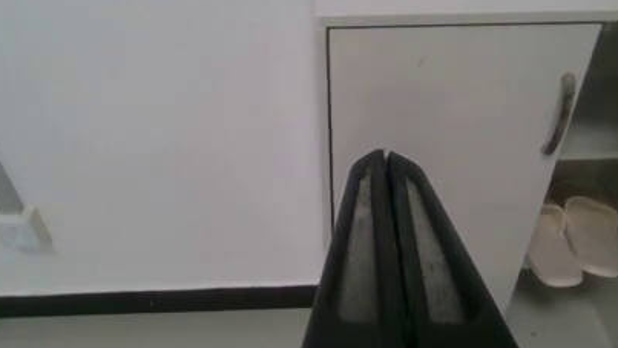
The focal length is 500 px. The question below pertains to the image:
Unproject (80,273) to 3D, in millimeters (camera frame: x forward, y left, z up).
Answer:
(1021, 447, -197)

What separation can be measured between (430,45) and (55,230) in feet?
2.61

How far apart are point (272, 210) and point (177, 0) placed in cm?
38.9

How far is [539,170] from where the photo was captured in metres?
0.52

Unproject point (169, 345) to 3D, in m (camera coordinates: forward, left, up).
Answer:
(1.027, 0.278, -0.346)

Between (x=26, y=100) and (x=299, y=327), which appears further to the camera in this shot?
(x=299, y=327)

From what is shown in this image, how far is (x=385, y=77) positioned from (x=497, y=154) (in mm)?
151

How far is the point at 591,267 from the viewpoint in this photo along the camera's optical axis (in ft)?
2.22

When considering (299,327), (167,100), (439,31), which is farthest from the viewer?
(299,327)

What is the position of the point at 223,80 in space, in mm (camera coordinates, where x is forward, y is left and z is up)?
(753, 123, 136)

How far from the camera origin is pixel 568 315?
2.853 ft

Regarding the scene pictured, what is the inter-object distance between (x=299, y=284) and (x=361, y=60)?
696 mm

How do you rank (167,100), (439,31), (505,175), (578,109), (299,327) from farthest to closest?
(299,327) > (167,100) > (578,109) > (505,175) > (439,31)

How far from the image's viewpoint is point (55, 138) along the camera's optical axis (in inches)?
32.34

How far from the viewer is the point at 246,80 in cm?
75.4

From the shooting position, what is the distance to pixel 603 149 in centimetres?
58.4

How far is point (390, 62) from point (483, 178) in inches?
6.92

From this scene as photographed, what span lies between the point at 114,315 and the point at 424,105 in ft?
2.92

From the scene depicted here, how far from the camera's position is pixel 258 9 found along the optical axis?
2.260 ft

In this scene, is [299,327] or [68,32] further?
[299,327]

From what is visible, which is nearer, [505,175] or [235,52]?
[505,175]

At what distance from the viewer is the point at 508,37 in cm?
42.2

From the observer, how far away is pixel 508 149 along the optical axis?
496 millimetres
